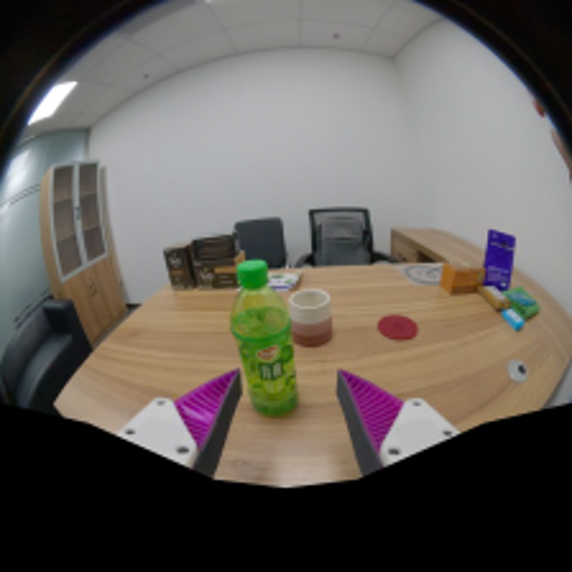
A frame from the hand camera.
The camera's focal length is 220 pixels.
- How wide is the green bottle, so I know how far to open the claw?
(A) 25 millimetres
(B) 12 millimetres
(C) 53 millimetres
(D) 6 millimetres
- (C)
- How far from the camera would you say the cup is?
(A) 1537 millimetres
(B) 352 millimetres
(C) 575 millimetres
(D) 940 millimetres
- (B)
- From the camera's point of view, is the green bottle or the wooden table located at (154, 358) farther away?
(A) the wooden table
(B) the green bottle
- (A)
